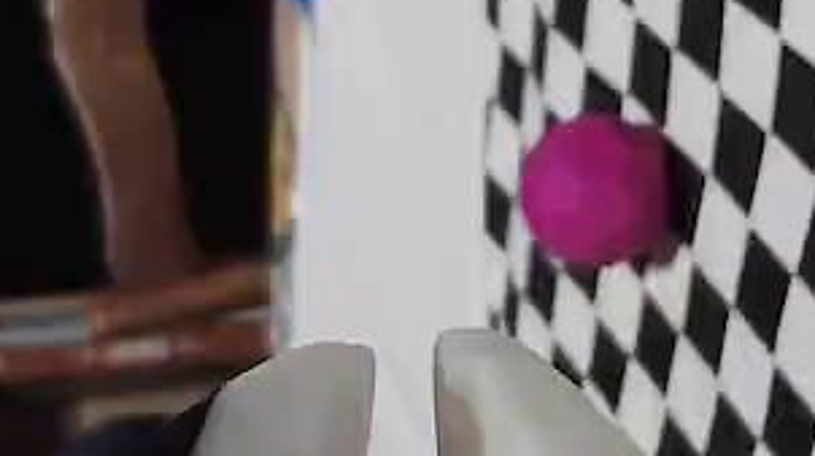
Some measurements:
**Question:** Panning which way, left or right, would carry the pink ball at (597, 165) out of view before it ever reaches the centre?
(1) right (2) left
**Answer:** 2

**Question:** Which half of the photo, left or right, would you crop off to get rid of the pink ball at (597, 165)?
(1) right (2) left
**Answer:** 1

